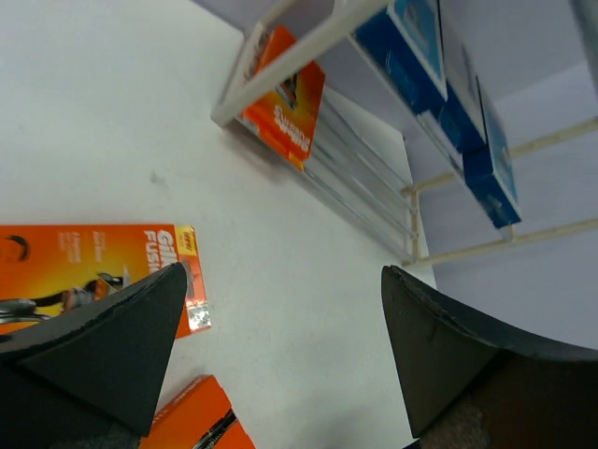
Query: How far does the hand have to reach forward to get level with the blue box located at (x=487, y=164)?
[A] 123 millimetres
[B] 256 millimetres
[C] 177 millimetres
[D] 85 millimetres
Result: [B] 256 millimetres
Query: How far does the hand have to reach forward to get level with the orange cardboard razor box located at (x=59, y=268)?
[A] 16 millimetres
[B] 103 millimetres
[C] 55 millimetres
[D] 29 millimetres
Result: [C] 55 millimetres
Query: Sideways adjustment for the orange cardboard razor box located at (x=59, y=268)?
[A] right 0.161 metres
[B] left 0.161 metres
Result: [B] left 0.161 metres
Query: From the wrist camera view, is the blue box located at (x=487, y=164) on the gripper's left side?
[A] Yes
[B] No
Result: [B] No
